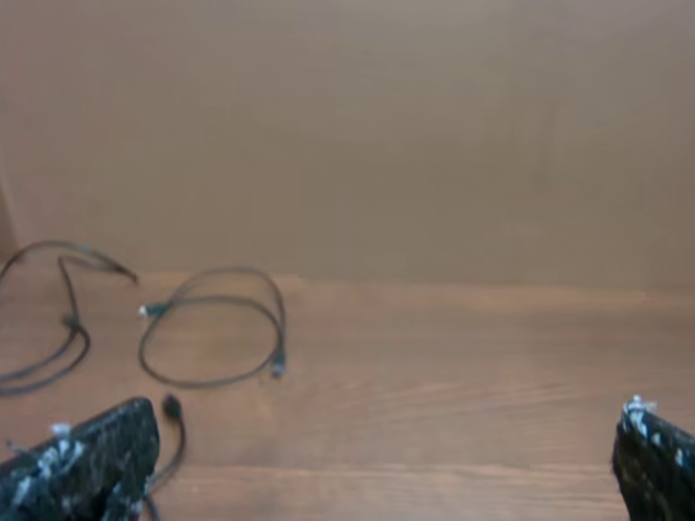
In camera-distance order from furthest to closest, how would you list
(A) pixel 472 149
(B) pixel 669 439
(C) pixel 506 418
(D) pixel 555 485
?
(A) pixel 472 149 > (C) pixel 506 418 > (D) pixel 555 485 > (B) pixel 669 439

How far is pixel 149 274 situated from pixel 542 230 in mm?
643

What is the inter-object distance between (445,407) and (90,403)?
395 mm

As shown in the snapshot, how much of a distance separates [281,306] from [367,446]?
0.284m

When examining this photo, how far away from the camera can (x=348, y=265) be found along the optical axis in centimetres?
79.1

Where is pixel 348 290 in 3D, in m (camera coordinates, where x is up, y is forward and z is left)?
(-0.048, 0.762, -0.003)

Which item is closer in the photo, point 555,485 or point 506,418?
point 555,485

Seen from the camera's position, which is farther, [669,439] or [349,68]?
[349,68]

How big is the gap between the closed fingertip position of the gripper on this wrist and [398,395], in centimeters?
48.5

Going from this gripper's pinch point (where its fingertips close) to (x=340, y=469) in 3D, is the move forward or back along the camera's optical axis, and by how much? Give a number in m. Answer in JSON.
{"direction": "forward", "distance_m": 0.372}

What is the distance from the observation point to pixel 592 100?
0.663 metres

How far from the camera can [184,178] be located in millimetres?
732

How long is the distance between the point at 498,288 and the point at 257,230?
1.355 feet

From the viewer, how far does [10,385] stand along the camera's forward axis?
1.841ft

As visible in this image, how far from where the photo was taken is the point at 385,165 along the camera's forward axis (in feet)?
2.345

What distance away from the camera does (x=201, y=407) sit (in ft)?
1.761

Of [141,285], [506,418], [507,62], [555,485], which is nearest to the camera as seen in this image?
[555,485]

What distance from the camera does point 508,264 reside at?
784 millimetres

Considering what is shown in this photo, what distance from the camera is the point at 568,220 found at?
74.7 centimetres

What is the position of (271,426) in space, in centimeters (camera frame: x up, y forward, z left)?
(-17.8, 51.5, 8.0)

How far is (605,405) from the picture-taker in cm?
54.8

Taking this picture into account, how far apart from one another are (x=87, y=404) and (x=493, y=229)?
0.603 m

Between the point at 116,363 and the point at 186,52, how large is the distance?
415 millimetres

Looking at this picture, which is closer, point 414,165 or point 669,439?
point 669,439

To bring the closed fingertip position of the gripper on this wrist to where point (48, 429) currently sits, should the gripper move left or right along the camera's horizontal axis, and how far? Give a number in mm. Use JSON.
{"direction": "left", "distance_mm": 312}

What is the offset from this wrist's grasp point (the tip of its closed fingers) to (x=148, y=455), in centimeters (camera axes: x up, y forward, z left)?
(-0.5, 0.2, 4.7)

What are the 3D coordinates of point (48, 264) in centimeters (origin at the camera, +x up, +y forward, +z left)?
(-0.6, 79.9, 47.7)
